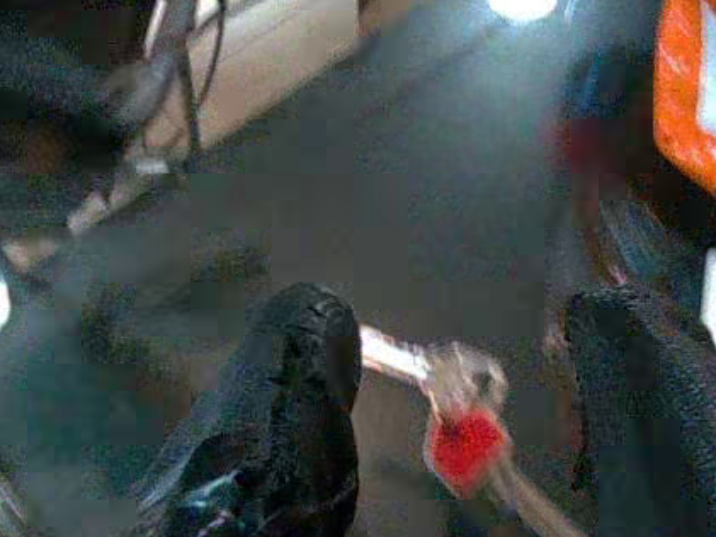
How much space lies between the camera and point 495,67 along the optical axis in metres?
0.268

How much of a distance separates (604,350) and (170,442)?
53 millimetres

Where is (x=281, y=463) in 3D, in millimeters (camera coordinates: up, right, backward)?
(-19, -7, -67)

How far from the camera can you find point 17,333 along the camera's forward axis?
0.693 feet

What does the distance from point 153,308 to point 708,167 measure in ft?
0.591

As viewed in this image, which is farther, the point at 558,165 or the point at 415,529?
the point at 558,165

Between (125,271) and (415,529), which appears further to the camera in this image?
(125,271)

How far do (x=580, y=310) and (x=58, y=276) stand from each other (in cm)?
17.7

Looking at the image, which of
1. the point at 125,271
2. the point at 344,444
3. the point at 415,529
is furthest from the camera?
the point at 125,271

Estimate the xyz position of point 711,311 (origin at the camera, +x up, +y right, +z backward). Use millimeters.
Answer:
(-14, 110, -206)

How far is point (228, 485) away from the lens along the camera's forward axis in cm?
6.3

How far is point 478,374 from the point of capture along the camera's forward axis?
0.191 m

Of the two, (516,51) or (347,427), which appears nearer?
(347,427)

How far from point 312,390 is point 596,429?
0.038 metres

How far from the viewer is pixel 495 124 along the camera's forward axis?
250 mm

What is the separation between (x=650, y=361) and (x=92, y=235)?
194mm

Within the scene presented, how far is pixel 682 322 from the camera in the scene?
0.083 m

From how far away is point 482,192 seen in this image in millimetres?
232

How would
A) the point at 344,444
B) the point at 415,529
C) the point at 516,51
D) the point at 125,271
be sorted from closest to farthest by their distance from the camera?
the point at 344,444
the point at 415,529
the point at 125,271
the point at 516,51

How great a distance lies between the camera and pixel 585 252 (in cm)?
21.9

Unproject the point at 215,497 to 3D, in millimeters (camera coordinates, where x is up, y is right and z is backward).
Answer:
(-20, -12, -62)

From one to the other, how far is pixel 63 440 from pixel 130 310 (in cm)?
4.1

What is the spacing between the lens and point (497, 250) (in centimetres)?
21.9
